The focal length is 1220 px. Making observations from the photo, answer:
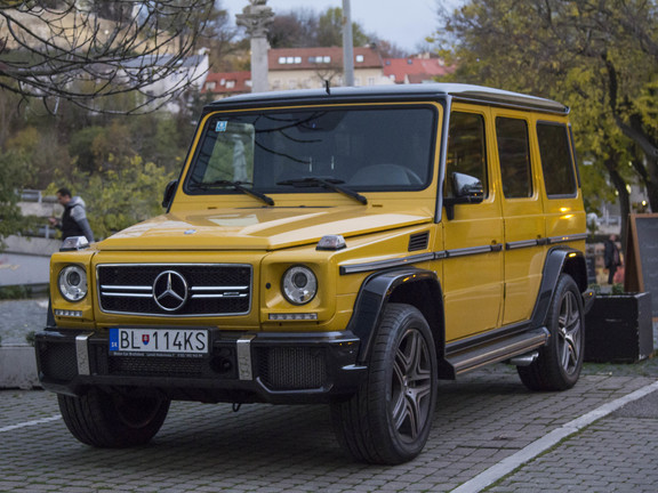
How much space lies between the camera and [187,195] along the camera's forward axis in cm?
815

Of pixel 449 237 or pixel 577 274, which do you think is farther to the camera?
pixel 577 274

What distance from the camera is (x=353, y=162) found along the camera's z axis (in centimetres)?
772

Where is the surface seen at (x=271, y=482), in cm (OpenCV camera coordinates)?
(-30, 124, 640)

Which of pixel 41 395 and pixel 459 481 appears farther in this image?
pixel 41 395

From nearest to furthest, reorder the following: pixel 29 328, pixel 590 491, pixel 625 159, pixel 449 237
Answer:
pixel 590 491, pixel 449 237, pixel 29 328, pixel 625 159

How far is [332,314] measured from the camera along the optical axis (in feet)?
20.3

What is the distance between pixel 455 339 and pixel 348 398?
1.53 m

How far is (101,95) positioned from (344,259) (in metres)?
3.92

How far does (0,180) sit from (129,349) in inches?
1483

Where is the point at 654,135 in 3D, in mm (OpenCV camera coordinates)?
(9534, -3267, 35697)

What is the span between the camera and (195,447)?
24.6 ft

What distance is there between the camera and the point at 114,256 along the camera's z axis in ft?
21.8

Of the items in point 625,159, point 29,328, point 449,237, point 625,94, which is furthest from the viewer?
point 625,159

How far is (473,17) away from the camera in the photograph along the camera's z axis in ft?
107

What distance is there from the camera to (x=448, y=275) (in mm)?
7551

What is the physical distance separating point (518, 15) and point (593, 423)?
74.4 feet

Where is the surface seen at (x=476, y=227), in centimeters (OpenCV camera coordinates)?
(98, -12, 806)

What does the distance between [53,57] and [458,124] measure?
316 cm

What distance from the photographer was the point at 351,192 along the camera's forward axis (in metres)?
7.53

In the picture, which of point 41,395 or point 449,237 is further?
point 41,395

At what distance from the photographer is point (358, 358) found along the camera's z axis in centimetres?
626

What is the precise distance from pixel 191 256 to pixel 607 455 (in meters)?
2.62
